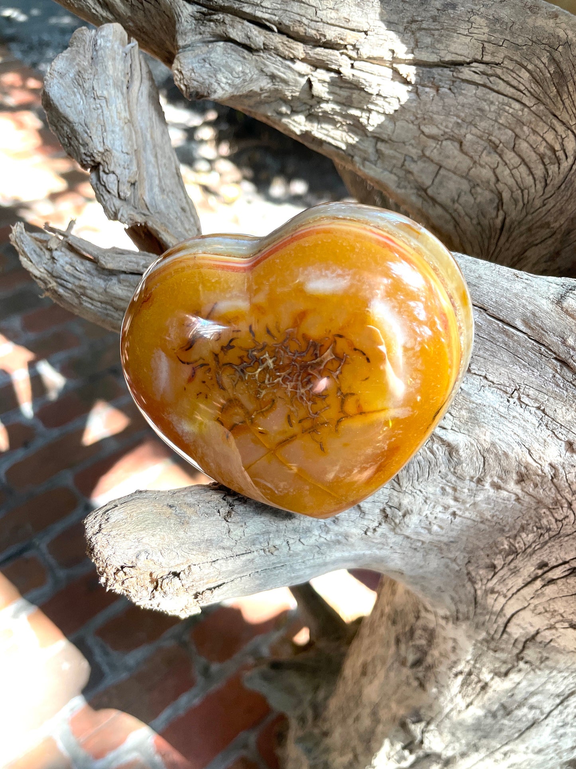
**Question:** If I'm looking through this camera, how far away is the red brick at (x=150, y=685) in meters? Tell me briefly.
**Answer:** The red brick at (x=150, y=685) sits 1.30 m from the camera.

